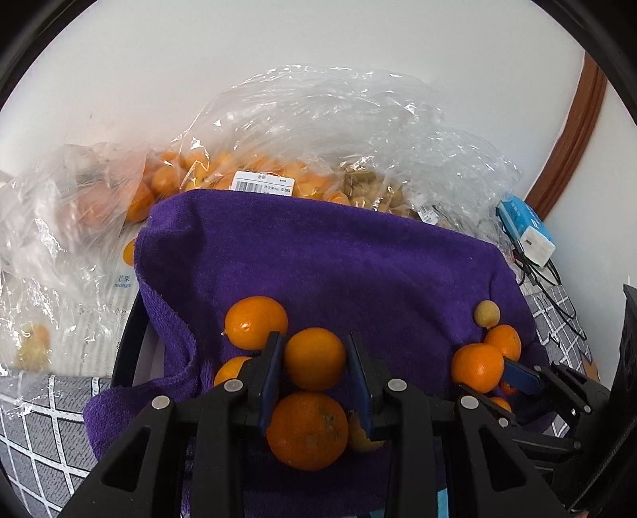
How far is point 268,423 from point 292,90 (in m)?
0.260

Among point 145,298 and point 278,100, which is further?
point 278,100

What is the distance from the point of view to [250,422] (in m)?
0.063

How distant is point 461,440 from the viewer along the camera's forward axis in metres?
0.050

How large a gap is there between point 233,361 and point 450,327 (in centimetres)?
16.9

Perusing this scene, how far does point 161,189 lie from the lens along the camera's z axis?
19.2 cm

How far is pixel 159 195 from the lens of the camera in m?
0.193

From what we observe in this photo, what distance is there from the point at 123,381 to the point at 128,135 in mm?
292

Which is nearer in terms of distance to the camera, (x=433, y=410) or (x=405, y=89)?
(x=433, y=410)

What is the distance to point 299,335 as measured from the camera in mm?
105

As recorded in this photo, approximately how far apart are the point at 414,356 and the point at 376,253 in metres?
0.095

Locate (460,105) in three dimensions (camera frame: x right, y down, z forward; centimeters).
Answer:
(21.9, -25.6, 25.2)

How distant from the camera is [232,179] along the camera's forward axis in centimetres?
19.9

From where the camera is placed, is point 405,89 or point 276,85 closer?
point 276,85

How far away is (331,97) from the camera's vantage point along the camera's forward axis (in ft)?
0.690

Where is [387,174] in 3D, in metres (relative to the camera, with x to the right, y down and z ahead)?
(0.078, -0.109, 0.241)

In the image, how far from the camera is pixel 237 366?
105 mm

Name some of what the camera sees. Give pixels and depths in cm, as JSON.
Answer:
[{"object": "purple towel", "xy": [339, 255], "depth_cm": 20.2}, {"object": "orange", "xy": [314, 359], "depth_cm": 9.7}]
